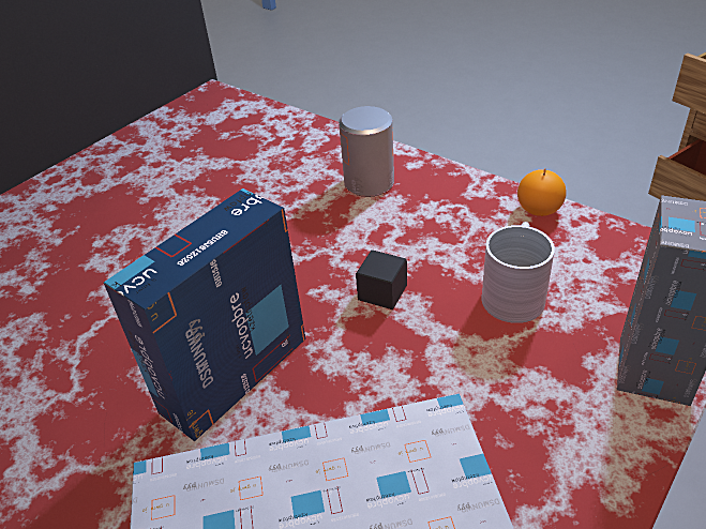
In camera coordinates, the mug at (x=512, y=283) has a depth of 73.0 cm.
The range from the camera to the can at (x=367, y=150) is 91.2 cm.
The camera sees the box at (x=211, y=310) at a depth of 62.0 cm.
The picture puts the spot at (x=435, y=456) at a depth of 58.6 cm.
